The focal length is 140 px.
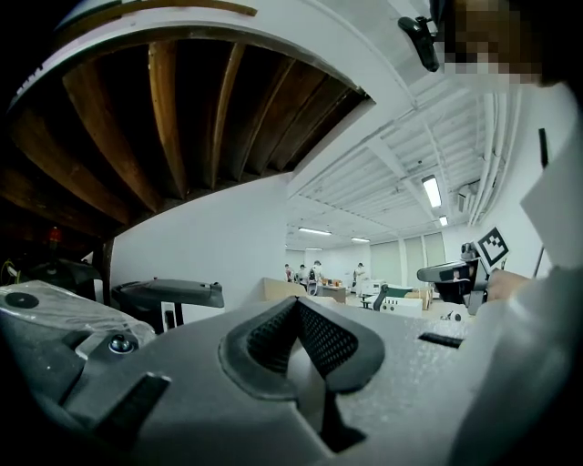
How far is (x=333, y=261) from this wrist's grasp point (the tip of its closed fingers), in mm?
6003

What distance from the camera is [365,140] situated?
103.7 centimetres

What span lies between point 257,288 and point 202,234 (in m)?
0.76

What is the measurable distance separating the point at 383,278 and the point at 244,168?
6099 mm

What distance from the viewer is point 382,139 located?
1.22 metres

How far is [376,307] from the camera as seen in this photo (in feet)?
8.80

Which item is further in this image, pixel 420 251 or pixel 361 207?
pixel 420 251

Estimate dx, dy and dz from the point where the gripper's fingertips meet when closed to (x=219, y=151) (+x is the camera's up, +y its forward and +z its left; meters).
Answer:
(0.631, 0.737, 0.551)

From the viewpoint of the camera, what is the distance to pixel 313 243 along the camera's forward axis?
5.37 metres

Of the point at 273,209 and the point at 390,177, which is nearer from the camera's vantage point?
the point at 273,209

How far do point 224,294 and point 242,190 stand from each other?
105.7cm

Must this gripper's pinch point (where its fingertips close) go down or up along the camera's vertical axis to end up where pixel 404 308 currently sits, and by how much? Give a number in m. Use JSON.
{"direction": "down", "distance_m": 1.776}

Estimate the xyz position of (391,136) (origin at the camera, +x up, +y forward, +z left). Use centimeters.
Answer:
(104.1, 113.9, -106.7)

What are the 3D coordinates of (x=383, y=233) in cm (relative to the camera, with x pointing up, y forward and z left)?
(-9.9, 459.1, -335.6)

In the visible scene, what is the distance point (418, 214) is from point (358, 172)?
2641mm

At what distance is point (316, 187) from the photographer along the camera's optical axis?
227.3 centimetres

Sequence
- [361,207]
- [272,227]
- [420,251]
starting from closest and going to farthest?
[272,227] < [361,207] < [420,251]

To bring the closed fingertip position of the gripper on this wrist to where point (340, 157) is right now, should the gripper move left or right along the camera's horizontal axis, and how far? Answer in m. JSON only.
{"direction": "right", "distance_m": 0.474}

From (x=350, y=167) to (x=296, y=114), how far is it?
124.1cm

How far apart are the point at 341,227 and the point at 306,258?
7.942ft

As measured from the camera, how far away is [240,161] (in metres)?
1.02

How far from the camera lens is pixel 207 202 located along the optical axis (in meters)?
1.16

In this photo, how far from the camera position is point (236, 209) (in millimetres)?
1319

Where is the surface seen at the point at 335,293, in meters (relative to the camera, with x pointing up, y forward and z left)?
(-2.019, 4.087, -1.343)

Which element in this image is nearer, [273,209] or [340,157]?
[340,157]

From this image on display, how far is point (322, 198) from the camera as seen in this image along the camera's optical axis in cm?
266.5

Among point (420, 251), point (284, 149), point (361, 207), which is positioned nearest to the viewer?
point (284, 149)
